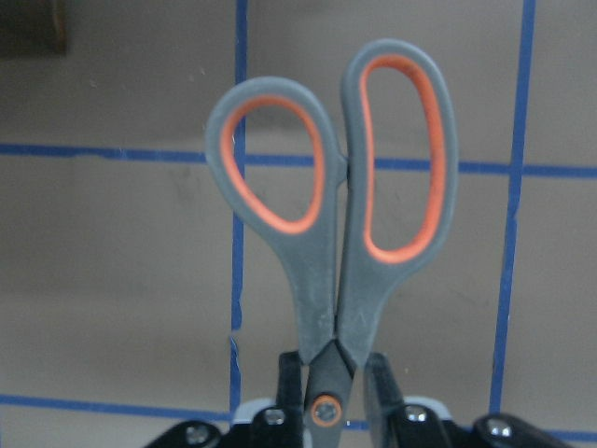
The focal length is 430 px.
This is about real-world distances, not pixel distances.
The distance of the point at <352, 67> from the point at <234, 393> is about 34.7 cm.
The distance of the point at <531, 370> from the point at <10, 256> is about 48.8 cm.
The distance of the point at <497, 96> from the point at <409, 131> is about 7.7 cm.
The z-distance from the camera to the point at <234, 393> is 40.5 cm.
The camera is separated from the point at <10, 256> by 40.2 cm.
The distance between the lens and the point at <531, 370> is 38.8 cm.
The range from the camera to the point at <497, 96> is 36.2 cm.
From the lens, the point at <526, 306> is about 38.1 cm away.
